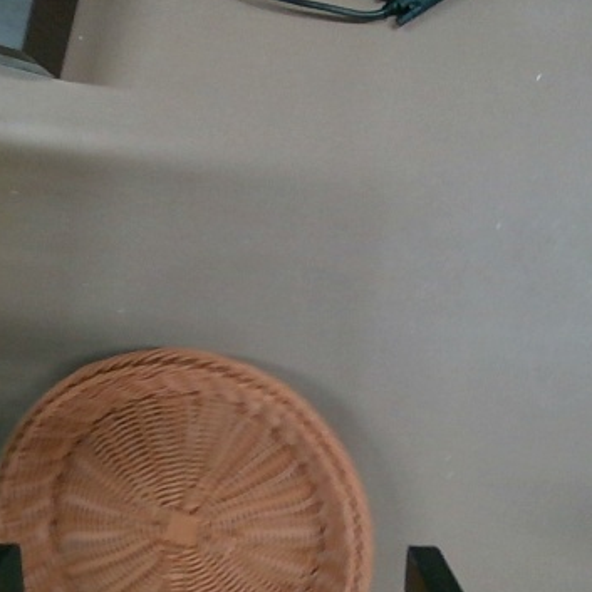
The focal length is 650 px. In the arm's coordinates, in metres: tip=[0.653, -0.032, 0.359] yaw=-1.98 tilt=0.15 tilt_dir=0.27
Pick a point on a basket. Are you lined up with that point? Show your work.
Basket: pixel (180, 530)
Spot straight below the gripper: (288, 399)
Error right in the image ≈ -0.090 m
Error up in the image ≈ -0.112 m
Image right, in the arm's axes = (cos(yaw), sin(yaw)) = (cos(-1.98), sin(-1.98)) = (-0.398, -0.917)
Image up, in the arm's axes = (-sin(yaw), cos(yaw)) = (0.917, -0.398)
Move = error right × image right + error up × image up = -0.090 × (-0.398, -0.917) + (-0.112) × (0.917, -0.398) = (-0.067, 0.127) m
New position = tip + move = (0.653, -0.032) + (-0.067, 0.127) = (0.586, 0.095) m
Length of the move = √((-0.067)² + 0.127²) = 0.144 m
Lined up (within 0.02 m)? 0.144 ≥ 0.02, so no
